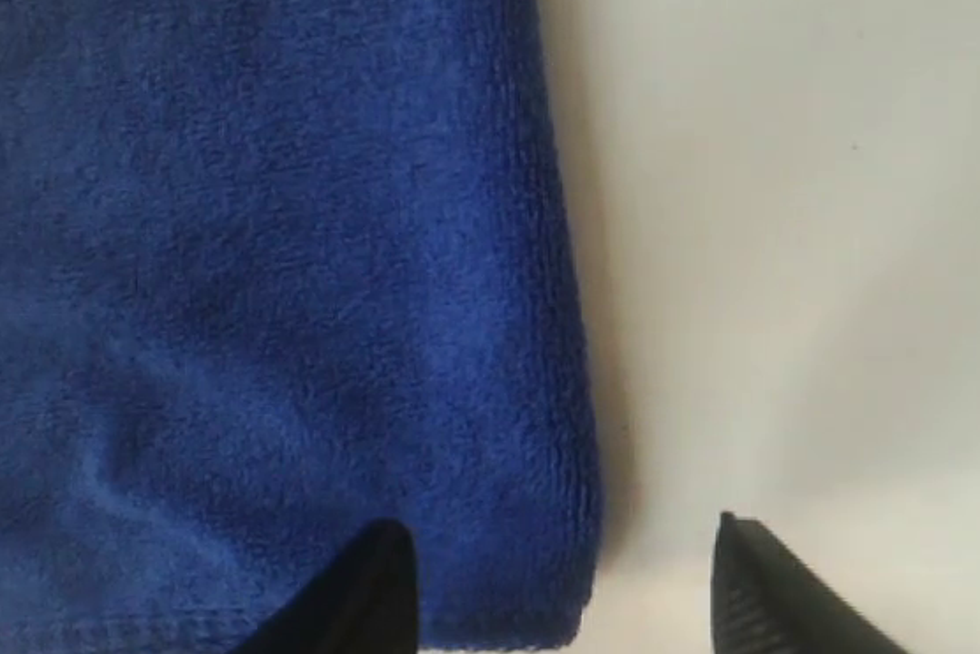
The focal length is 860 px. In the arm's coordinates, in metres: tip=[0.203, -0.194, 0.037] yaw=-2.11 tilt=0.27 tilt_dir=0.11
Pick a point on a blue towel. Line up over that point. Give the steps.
Blue towel: pixel (284, 318)
Spot straight below the gripper: (576, 544)
Offset right in the picture: about -0.049 m
Offset up in the picture: about 0.034 m
Picture right, in the arm's axes = (cos(yaw), sin(yaw)) = (cos(-2.11), sin(-2.11)) = (-0.513, -0.858)
Picture up, in the arm's axes = (-sin(yaw), cos(yaw)) = (0.858, -0.513)
Move = offset right * picture right + offset up * picture up = -0.049 * (-0.513, -0.858) + 0.034 * (0.858, -0.513) = (0.054, 0.025) m
New position = tip + move = (0.203, -0.194) + (0.054, 0.025) = (0.257, -0.169) m
Length of the move = sqrt(0.054^2 + 0.025^2) = 0.060 m
Lined up before moving (within 0.02 m)? 0.060 >= 0.02, so no
